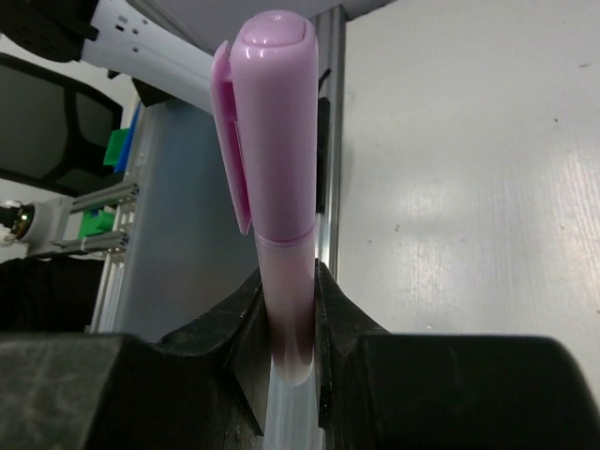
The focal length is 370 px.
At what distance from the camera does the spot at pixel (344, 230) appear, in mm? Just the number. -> 526
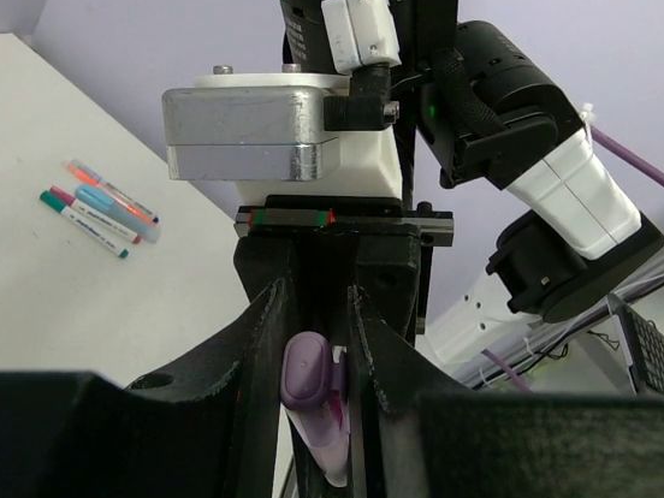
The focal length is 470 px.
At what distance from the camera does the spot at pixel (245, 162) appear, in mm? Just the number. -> 118
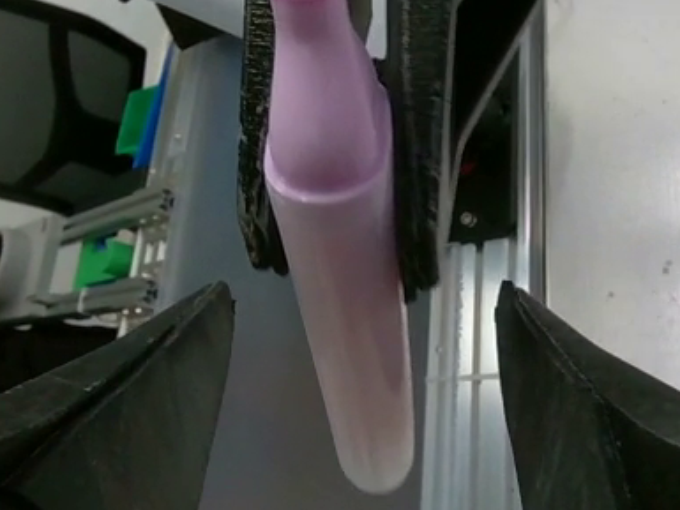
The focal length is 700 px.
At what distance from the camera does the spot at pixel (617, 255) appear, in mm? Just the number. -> 463
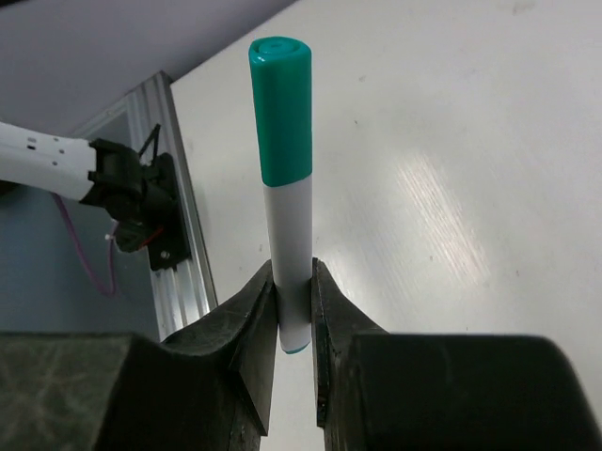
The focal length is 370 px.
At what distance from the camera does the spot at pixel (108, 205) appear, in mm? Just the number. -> 481
